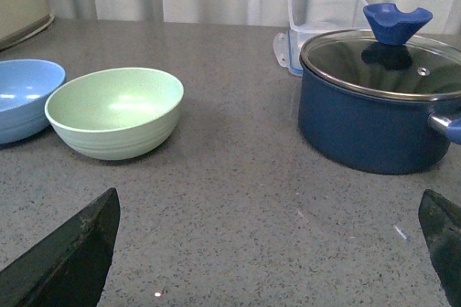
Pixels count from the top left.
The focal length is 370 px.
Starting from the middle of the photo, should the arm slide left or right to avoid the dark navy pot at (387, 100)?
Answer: left
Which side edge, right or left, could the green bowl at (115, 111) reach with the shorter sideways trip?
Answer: left
